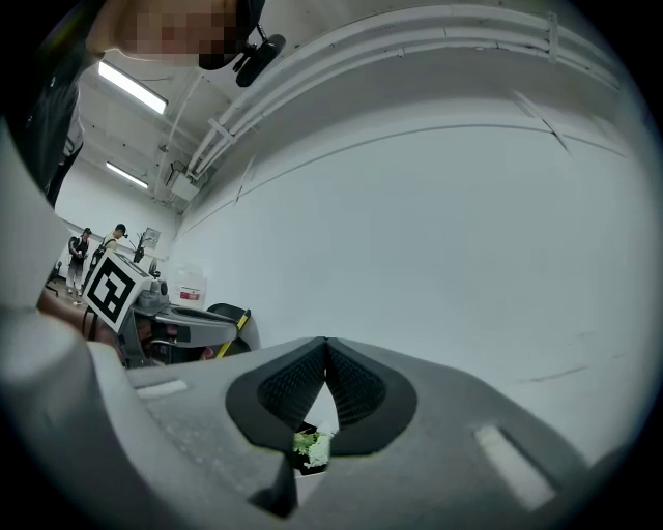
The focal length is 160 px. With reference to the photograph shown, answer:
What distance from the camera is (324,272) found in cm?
64.0

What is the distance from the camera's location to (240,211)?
1.232 metres

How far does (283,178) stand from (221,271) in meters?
0.870

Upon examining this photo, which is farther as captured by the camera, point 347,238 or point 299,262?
point 299,262

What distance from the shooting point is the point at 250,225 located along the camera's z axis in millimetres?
1066

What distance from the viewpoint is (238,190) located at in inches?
56.11

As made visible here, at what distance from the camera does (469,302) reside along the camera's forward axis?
0.361 m

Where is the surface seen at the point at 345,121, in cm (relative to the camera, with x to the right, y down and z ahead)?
(13.2, -103.5, 92.7)

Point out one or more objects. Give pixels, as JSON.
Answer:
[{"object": "knife", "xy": [242, 324]}]

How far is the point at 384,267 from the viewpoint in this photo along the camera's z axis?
52.5 cm

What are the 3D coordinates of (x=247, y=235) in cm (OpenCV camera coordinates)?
(-57.8, -18.8, 104.8)

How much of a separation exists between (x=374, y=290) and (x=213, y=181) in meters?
3.374

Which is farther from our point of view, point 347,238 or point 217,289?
point 217,289

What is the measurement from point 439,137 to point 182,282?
1993 mm

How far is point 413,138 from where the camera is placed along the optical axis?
600mm

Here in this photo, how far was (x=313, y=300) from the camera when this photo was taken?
628 mm

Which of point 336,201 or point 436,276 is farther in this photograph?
point 336,201

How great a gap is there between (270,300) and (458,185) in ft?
3.141
